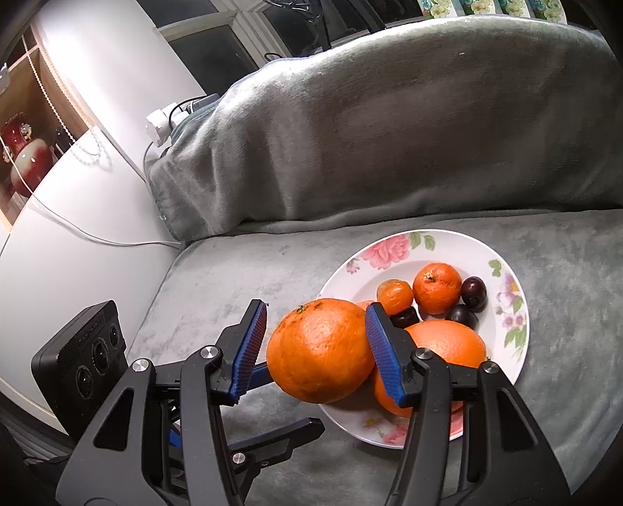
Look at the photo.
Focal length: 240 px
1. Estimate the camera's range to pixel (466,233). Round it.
approx. 8 inches
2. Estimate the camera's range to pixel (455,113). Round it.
approx. 6 inches
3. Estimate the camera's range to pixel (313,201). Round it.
approx. 12 inches
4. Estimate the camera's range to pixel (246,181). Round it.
approx. 12 inches
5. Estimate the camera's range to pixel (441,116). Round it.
approx. 6 inches
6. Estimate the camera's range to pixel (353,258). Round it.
approx. 9 inches
